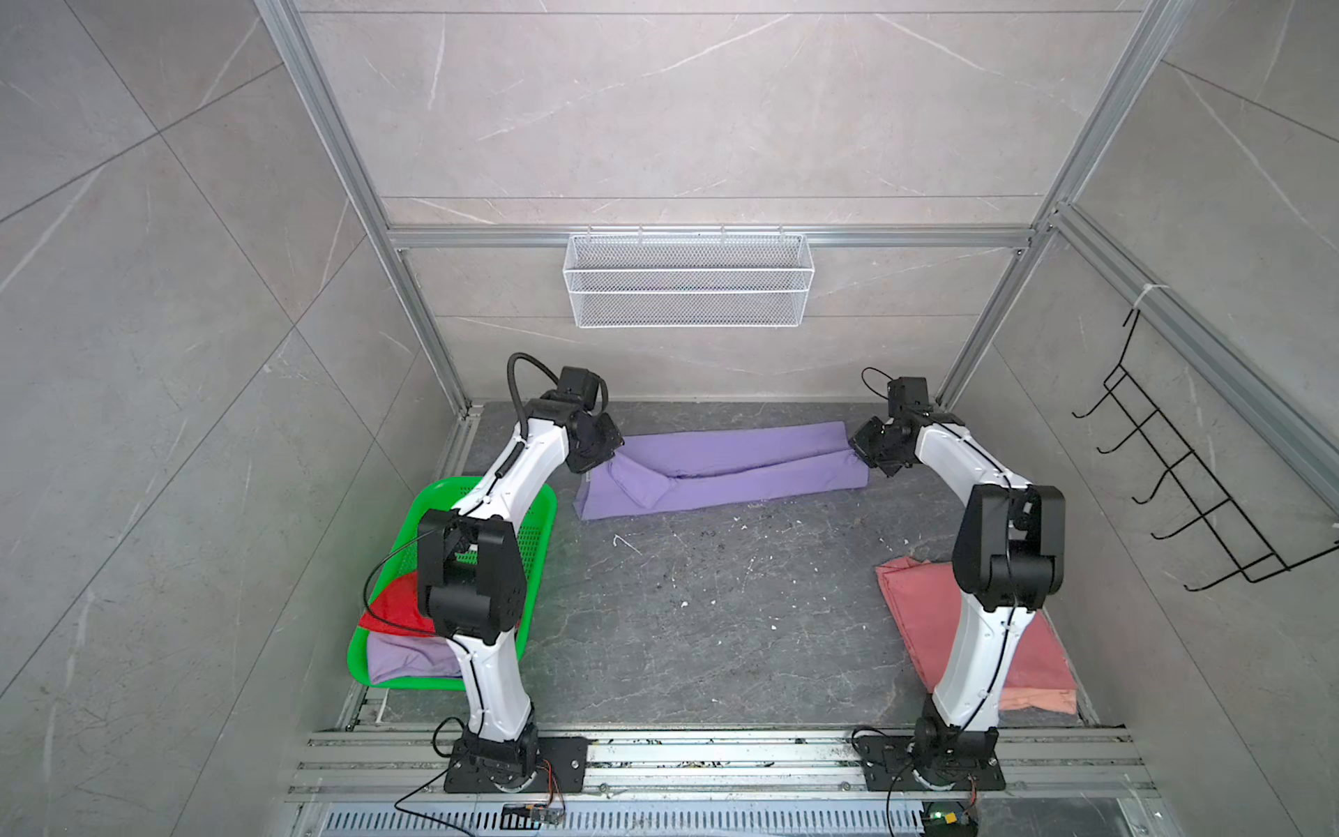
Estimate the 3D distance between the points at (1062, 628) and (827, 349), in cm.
69.3
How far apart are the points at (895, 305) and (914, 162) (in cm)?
28.7
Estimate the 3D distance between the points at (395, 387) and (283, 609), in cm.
44.7
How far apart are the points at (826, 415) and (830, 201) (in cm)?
48.0
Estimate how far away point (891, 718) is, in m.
0.799
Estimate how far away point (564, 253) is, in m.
0.873
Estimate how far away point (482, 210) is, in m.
0.906
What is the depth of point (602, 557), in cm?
97.0
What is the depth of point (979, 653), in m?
0.601
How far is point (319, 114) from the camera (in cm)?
76.7
